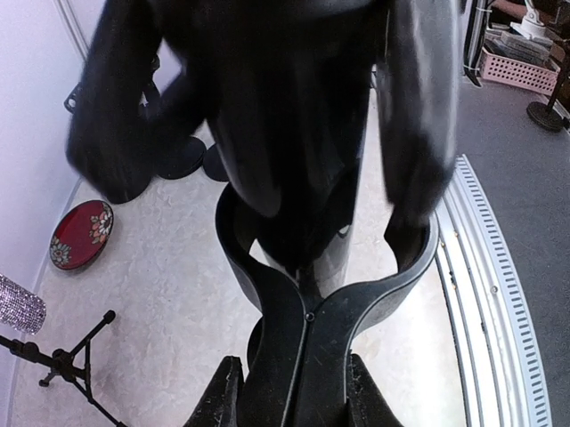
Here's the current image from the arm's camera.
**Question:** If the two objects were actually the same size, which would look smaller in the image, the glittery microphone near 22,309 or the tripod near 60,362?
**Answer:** The tripod

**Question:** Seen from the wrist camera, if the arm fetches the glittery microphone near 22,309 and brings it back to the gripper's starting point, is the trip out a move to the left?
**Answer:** Yes

